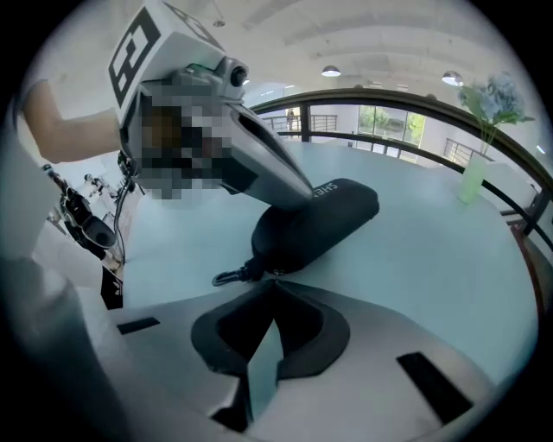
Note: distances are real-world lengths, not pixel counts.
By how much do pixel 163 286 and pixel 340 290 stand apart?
0.682 ft

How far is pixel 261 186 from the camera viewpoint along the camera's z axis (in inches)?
3.88

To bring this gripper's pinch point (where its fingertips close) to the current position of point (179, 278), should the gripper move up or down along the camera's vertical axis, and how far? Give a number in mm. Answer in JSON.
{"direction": "down", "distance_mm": 24}

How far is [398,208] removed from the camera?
172mm

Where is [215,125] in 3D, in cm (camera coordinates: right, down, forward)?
(-4.1, -6.1, 7.1)

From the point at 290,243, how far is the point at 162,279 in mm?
178

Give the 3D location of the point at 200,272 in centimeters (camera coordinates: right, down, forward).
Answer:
(-9.3, 6.7, 13.8)

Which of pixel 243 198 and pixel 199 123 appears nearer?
pixel 199 123

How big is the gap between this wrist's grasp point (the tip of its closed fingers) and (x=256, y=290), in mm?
35

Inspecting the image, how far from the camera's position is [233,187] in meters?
0.099

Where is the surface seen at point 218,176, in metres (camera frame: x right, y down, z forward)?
(-0.044, -0.031, 0.090)

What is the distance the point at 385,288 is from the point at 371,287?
0.63 inches

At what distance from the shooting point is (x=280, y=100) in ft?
2.125

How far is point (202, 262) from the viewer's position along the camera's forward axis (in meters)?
0.149

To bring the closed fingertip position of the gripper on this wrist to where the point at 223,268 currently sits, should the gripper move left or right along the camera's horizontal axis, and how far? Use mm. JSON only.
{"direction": "left", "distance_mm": 56}

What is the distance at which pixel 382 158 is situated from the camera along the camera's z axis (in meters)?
0.360

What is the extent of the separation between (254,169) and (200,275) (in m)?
0.136

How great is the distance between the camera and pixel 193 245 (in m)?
0.173

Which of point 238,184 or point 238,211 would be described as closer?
point 238,184

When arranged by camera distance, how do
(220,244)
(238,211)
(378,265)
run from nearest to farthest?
(378,265), (220,244), (238,211)

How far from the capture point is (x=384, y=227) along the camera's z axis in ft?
0.494

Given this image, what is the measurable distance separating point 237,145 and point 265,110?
0.985 meters

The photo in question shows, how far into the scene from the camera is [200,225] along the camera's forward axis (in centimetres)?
20.6

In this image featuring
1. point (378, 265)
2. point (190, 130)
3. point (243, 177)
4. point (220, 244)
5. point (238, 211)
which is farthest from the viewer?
point (238, 211)

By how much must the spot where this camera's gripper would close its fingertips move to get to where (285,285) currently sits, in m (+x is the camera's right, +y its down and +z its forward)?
(0.012, -0.008, -0.025)

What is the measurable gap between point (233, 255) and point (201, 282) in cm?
4.9

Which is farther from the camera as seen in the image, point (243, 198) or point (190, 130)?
point (243, 198)
